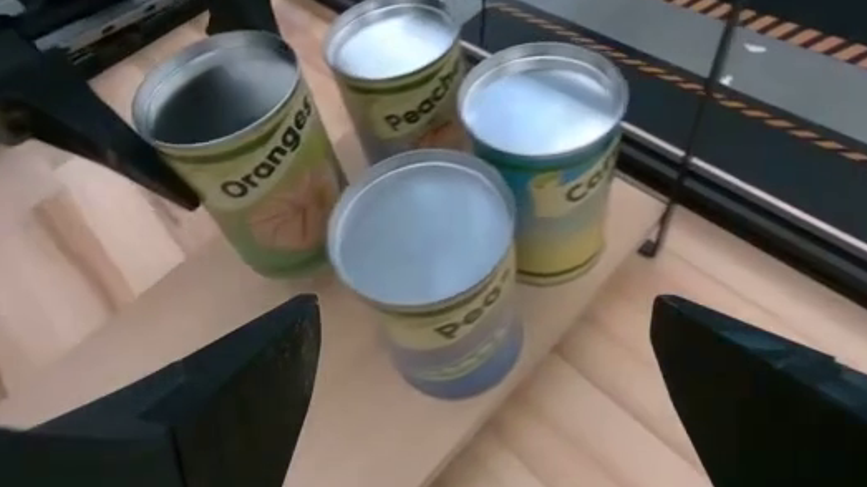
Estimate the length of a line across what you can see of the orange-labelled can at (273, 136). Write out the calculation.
True size ≈ 6.1 cm
Opposite edges: (199, 197), (314, 104)
Size in pixels = √((314 − 199)² + (197 − 104)²) = 148 px
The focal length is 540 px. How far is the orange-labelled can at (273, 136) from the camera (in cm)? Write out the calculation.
Distance from the camera = focal length × true size / size in pixels = 540 × 6.1 / 148 = 22.3 cm
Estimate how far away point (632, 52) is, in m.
1.73
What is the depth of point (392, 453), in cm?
24.3
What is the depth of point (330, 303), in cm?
29.3
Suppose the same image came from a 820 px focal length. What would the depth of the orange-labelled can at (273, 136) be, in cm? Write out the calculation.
Distance from the camera = focal length × true size / size in pixels = 820 × 6.1 / 148 = 33.8 cm
